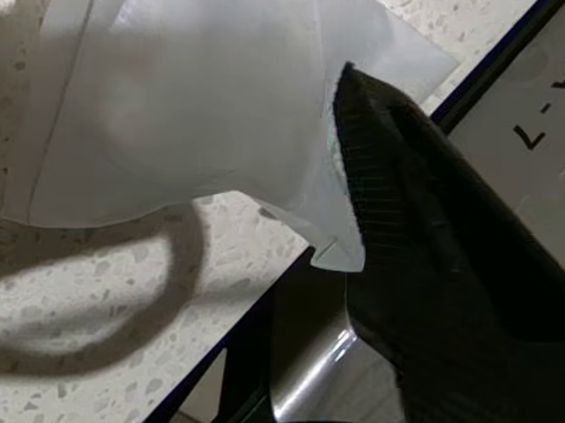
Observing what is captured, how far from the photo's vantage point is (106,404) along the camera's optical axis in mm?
191

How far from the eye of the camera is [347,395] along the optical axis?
355 millimetres

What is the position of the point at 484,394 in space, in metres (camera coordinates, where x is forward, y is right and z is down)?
(0.091, 0.020, 0.019)

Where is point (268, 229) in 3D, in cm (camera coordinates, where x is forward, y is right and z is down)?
(19.2, -0.4, 0.4)

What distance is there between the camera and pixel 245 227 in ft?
0.616

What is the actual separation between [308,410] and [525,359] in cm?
26.1

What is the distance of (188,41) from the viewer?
0.146m

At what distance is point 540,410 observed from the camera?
0.277ft

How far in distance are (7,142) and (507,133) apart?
0.809 ft

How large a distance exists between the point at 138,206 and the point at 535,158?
21.5 centimetres

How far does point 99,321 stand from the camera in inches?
6.91

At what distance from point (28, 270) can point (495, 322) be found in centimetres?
9.7

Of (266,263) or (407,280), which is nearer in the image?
(407,280)

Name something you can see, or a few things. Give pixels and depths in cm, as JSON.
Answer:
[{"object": "flat translucent sachet", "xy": [169, 57], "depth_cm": 14.6}]

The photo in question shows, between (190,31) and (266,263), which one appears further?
(266,263)

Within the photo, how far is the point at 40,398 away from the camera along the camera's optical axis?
0.580 feet

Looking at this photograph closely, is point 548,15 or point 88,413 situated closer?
point 88,413

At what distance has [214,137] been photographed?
6.26 inches
